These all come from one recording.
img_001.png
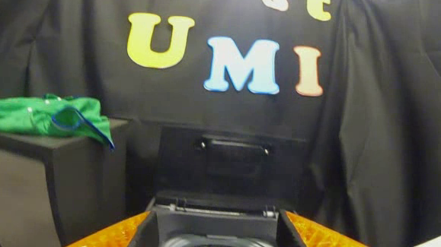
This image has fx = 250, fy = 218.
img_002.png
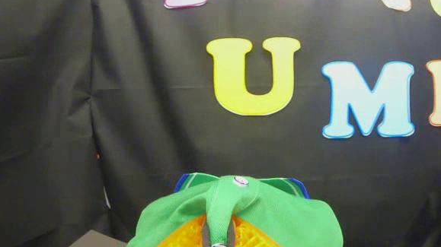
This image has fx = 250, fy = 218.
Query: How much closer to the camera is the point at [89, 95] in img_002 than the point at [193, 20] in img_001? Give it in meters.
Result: 0.268 m
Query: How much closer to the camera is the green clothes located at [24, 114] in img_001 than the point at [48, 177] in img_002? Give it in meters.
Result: 0.440 m
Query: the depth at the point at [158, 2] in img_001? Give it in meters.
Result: 1.110 m
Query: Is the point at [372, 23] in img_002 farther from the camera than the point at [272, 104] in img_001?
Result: Nope
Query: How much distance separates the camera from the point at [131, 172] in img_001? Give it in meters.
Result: 1.066 m
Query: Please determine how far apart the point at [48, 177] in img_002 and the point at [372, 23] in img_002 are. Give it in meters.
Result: 1.329 m
